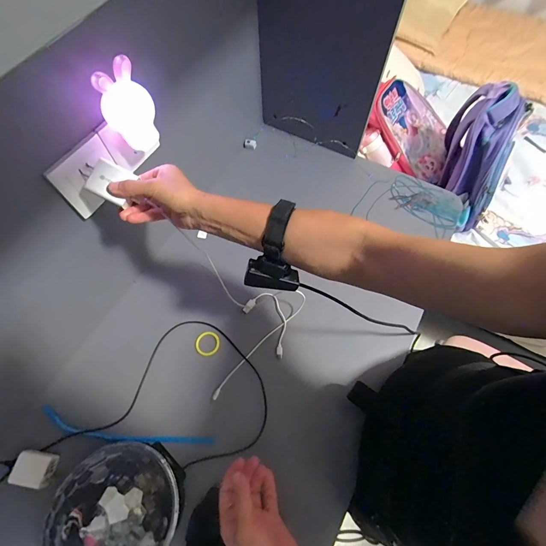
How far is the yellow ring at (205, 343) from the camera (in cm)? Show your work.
Opposite edges: (194, 343), (220, 343)
Actual size ≈ 4.8 cm
Apparent size = 220 - 194 = 26 px
Focal length ≈ 310 px
Depth = focal length · actual size / apparent size = 310 · 4.8 / 26 = 57.2 cm
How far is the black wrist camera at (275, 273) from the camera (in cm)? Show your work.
Opposite edges: (245, 270), (299, 277)
Actual size ≈ 6.8 cm
Apparent size = √((299 - 245)² + (277 - 270)²) = 54 px
Depth = focal length · actual size / apparent size = 310 · 6.8 / 54 = 39.0 cm
